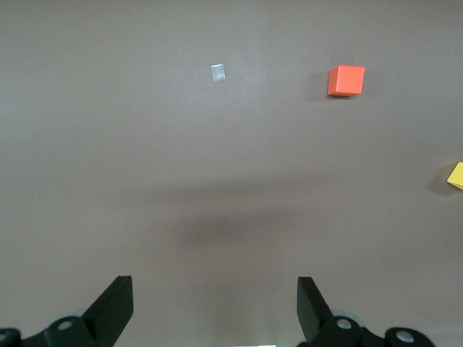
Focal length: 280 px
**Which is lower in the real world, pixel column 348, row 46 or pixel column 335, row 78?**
pixel column 348, row 46

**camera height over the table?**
0.59 meters

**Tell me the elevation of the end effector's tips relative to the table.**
0.44 meters

